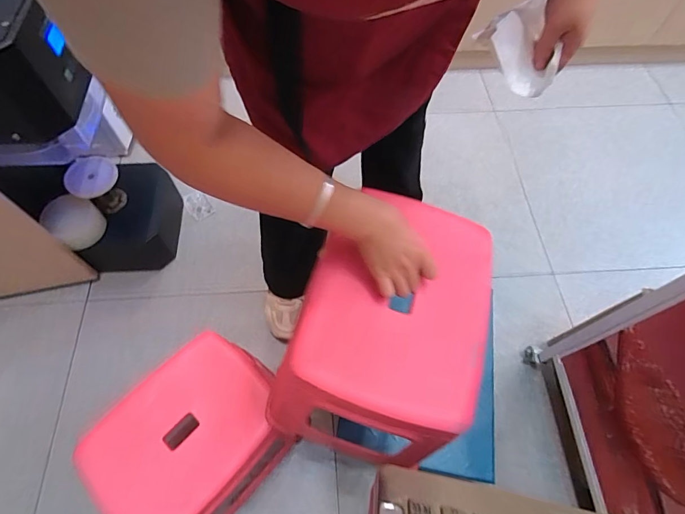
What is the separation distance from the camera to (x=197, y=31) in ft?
0.74

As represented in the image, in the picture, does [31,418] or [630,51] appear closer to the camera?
[31,418]

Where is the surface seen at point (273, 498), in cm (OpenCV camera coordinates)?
(-14.3, 49.2, 79.1)

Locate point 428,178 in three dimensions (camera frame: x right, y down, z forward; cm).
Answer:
(27.1, -25.1, 124.4)

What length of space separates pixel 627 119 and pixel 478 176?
2.349 feet

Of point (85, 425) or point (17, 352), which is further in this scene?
point (17, 352)

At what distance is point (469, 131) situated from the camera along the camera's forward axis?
4.384 feet

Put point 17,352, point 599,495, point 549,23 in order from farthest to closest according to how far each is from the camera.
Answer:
1. point 17,352
2. point 599,495
3. point 549,23

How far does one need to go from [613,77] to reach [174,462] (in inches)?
78.17

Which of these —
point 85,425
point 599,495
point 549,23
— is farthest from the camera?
point 85,425

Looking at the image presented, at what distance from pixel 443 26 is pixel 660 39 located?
163.6cm

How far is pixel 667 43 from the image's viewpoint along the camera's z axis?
5.230 feet

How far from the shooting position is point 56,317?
3.115ft

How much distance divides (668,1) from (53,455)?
2302 millimetres

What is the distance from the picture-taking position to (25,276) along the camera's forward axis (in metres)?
0.96

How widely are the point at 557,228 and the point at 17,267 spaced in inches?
57.06

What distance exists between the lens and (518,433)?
0.86m

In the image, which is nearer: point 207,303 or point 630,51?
point 207,303

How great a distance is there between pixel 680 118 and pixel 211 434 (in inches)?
72.15

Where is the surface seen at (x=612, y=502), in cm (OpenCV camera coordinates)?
(44.6, 40.6, 66.2)

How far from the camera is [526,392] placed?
35.93 inches

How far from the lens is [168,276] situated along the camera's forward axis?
1.01m

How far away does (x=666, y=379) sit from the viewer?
0.56m
